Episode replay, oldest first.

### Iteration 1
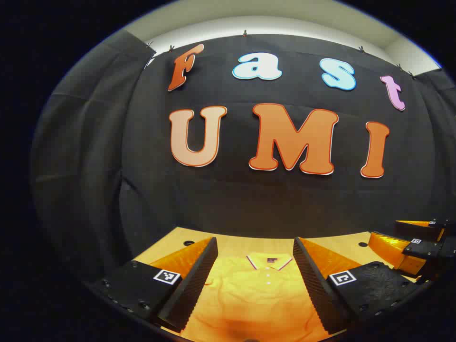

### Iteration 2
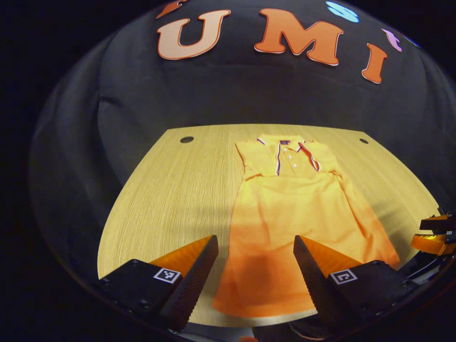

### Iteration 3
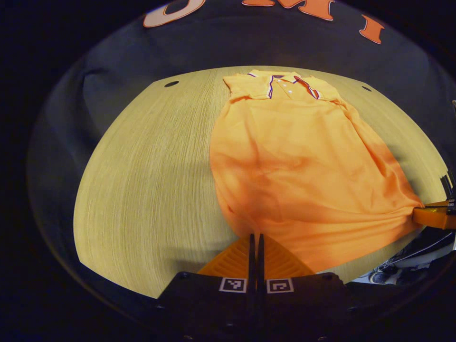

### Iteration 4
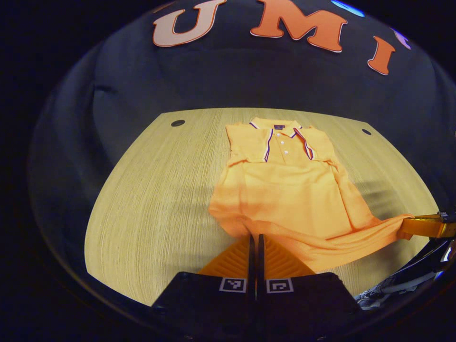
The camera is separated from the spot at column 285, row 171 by 319 millimeters.
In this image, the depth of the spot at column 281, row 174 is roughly 315 millimeters.
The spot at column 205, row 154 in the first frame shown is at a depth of 700 millimeters.
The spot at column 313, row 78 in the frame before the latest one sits 351 millimeters from the camera.
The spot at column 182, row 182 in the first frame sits 753 millimeters from the camera.
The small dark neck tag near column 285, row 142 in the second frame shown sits 528 millimeters from the camera.
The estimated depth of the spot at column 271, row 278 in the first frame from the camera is 380 millimeters.
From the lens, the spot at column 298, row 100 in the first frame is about 552 millimeters away.
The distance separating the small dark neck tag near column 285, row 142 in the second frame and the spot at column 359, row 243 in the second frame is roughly 456 millimeters.
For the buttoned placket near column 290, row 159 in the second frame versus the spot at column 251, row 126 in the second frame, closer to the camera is the buttoned placket near column 290, row 159 in the second frame.
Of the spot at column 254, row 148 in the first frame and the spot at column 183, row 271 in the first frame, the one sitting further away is the spot at column 254, row 148 in the first frame.
